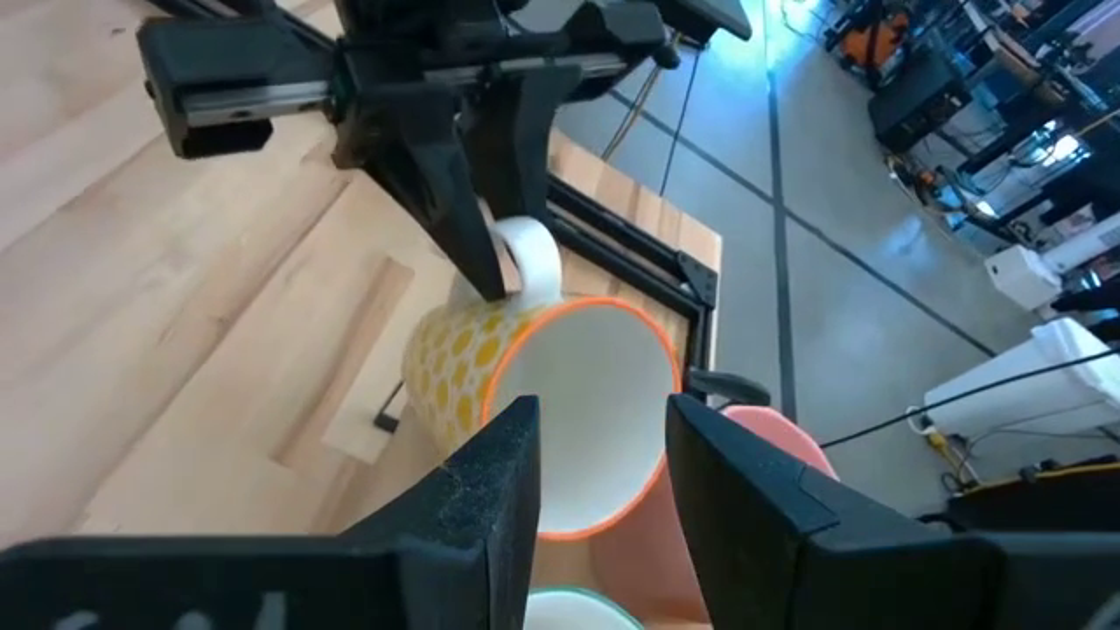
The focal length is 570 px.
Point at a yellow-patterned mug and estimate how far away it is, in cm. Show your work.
Pixel: (578, 350)
Edges: (451, 303), (655, 477)
Apparent size = sqrt((655 - 451)**2 + (477 - 303)**2) = 268 px
Actual size ~ 10.7 cm
Depth = focal length * actual size / apparent size = 570 * 10.7 / 268 = 22.8 cm
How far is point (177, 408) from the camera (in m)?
0.364
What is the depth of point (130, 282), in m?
0.389
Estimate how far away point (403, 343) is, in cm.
46.8
